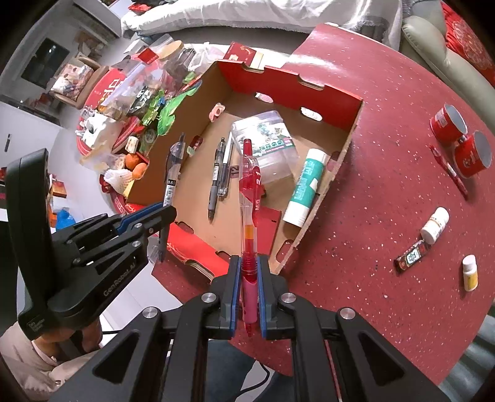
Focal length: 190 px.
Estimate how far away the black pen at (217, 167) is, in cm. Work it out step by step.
Physical size ≈ 13.9 cm
Edges: (209, 220), (222, 137)
Apparent size = √((222 - 209)² + (220 - 137)²) = 84 px
Distance = focal length × physical size / apparent size = 190 × 13.9 / 84 = 31.4 cm
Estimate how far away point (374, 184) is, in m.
0.241
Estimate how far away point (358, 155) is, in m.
0.252
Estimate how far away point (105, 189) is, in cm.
61.0
